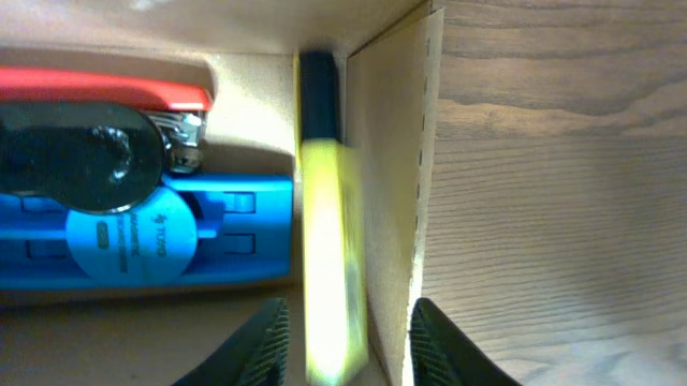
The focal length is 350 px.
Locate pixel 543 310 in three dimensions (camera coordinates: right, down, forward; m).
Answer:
(0.145, 0.086, 0.253)

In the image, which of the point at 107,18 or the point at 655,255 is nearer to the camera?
the point at 107,18

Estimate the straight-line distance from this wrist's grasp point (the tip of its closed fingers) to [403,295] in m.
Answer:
0.027

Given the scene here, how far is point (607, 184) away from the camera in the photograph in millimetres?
239

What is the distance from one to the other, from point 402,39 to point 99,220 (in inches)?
5.74

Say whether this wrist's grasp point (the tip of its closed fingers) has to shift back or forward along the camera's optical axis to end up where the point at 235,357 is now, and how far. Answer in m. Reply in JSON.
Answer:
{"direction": "back", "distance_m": 0.033}

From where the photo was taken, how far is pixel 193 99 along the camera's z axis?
0.157m

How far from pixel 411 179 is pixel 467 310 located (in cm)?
16.9

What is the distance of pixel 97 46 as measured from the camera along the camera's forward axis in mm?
156

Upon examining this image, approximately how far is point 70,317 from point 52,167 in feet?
0.274

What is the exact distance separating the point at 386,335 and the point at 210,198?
10.5 centimetres

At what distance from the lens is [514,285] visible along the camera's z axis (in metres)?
0.242

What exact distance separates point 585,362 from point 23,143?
14.96 inches

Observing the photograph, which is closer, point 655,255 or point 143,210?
point 143,210

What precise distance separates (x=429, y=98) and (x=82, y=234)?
0.156m

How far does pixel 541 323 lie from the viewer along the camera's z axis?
25.6 cm

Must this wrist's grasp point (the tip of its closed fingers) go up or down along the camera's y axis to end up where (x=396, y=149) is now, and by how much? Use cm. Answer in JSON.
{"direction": "up", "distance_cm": 4.9}

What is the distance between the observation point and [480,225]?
0.225m

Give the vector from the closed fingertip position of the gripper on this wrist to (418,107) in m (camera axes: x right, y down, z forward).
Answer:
(0.022, -0.059, 0.007)

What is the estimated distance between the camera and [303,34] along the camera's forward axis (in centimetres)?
13.7

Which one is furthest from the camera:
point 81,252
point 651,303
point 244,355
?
point 651,303

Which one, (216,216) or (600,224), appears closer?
(216,216)

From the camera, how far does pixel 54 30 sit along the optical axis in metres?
0.136

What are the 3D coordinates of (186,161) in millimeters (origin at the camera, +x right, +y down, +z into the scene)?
(-75, -15, 163)

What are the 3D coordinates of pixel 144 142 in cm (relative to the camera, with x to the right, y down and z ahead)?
(-8.1, -2.1, 13.9)

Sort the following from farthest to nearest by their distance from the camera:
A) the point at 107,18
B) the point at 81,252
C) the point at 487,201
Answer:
the point at 487,201 → the point at 81,252 → the point at 107,18

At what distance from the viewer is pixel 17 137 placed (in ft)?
0.433
